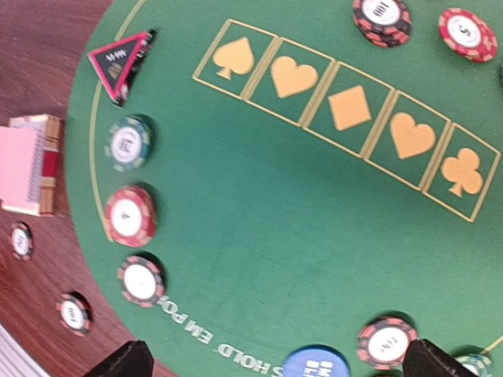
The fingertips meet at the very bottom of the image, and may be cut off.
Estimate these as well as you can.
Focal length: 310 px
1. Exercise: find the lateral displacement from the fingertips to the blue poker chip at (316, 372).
2.9cm to the right, approximately.
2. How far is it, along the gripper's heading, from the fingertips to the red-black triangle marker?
17.8cm ahead.
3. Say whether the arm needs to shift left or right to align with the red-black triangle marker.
From what I can see, left.
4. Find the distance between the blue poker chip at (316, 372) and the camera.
About 19.6cm from the camera.
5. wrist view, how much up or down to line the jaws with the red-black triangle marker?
Around 10.4cm up, I think.
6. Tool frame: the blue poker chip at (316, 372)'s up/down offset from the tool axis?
A correction of 10.5cm down.
